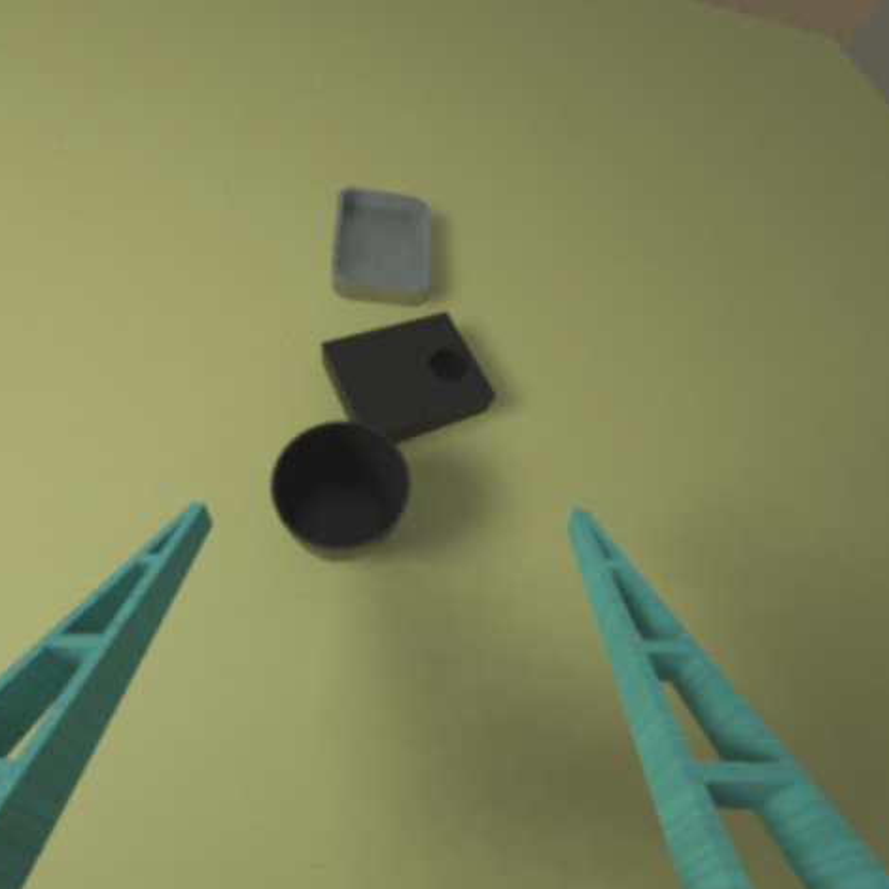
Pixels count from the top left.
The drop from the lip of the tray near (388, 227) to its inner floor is 0.009 m.
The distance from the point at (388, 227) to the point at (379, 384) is 0.125 m.
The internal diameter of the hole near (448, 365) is 0.020 m.
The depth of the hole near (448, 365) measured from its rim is 0.011 m.
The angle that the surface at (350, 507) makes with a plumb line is 90 deg.
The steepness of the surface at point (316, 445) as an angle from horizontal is 87 deg.
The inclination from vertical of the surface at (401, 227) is 90 deg.
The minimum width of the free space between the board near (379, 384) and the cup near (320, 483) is 0.007 m.
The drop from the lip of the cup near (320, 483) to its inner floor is 0.040 m.
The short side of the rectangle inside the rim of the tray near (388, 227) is 0.049 m.
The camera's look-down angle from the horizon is 62 deg.
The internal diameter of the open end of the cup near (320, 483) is 0.045 m.
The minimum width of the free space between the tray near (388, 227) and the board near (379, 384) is 0.020 m.
